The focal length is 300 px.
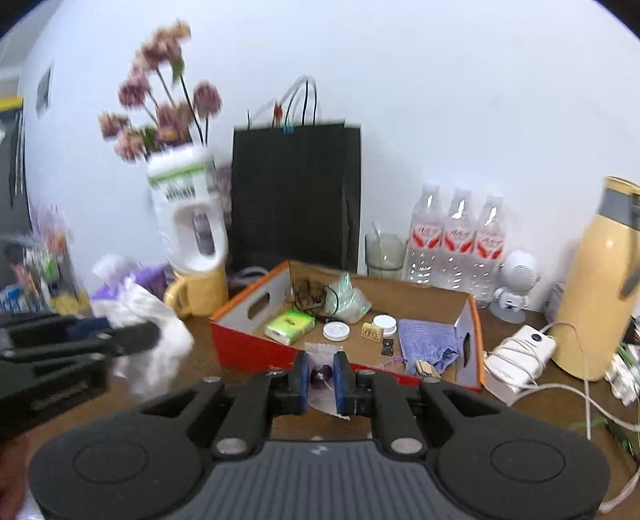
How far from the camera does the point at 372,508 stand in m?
0.039

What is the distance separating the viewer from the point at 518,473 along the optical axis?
1.58 inches

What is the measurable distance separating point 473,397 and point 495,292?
54.6 centimetres

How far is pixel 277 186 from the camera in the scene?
1.775 ft

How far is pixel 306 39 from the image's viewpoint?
0.471m

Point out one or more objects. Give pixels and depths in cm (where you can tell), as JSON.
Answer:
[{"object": "green tissue pack", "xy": [290, 327], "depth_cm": 43.9}, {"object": "small clear plastic bag", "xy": [323, 374]}, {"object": "purple cloth pouch", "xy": [426, 346], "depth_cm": 39.8}]

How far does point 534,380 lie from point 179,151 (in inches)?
24.72

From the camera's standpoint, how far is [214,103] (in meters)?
0.460

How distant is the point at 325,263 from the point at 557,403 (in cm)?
46.4

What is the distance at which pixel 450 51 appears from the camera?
0.388m

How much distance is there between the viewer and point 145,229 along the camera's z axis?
92.1cm

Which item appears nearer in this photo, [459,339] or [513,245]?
[459,339]

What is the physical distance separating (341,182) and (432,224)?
0.603 ft

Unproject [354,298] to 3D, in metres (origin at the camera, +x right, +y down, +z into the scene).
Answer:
(0.054, 0.016, 0.465)

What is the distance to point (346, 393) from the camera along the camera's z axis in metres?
0.091

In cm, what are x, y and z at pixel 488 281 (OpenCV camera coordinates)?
(32.9, -1.3, 51.8)

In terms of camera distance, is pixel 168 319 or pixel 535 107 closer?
pixel 168 319
